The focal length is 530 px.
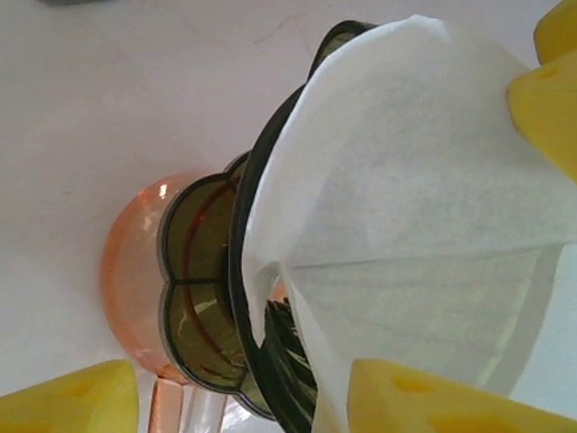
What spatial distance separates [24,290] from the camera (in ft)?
0.752

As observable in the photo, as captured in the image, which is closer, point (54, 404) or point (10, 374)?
point (54, 404)

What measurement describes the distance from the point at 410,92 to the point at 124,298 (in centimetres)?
16.8

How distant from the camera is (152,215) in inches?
10.17

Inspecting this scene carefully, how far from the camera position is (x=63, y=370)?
0.766ft

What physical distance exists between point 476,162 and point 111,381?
113 millimetres

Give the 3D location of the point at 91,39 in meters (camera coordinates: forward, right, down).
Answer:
(0.260, -0.103, -0.092)

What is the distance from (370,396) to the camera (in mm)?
83

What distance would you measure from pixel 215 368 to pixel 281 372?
7.1 cm

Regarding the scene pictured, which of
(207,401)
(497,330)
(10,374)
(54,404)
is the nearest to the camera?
(54,404)

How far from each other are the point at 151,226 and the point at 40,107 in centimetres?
8.0

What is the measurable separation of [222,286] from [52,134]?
0.428 ft

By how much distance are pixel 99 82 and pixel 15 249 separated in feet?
0.307

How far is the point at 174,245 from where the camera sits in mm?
173

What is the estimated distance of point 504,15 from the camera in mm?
428

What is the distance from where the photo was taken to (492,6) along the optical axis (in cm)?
42.2

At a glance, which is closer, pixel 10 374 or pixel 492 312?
pixel 492 312

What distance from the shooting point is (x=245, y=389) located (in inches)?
6.93

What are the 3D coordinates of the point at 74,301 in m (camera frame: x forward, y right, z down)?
(0.239, -0.101, 0.040)

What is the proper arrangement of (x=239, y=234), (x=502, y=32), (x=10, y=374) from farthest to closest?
1. (x=502, y=32)
2. (x=10, y=374)
3. (x=239, y=234)

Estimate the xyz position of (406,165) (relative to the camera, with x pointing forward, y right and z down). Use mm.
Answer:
(151, 33, -15)

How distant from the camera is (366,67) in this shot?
122 millimetres

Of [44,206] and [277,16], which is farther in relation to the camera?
[277,16]
